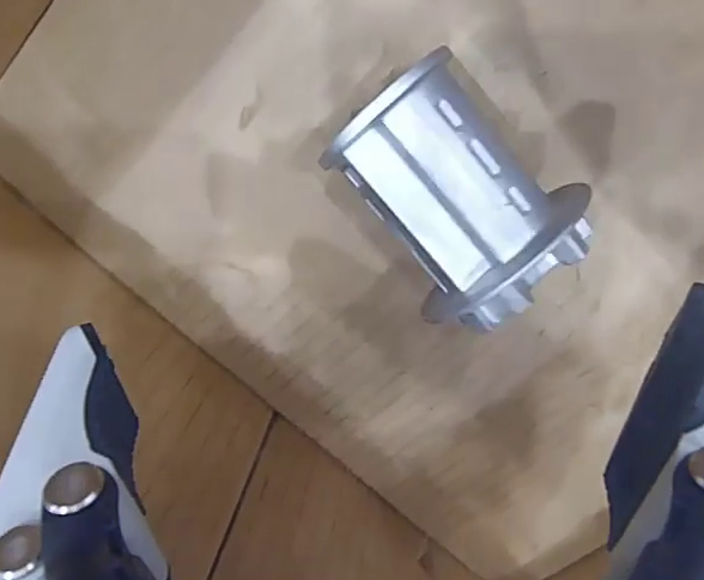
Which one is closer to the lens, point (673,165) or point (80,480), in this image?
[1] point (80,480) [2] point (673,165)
[1] point (80,480)
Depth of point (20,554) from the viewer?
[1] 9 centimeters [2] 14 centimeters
[1] 9 centimeters
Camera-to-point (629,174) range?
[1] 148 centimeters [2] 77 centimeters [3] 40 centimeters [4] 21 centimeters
[4] 21 centimeters
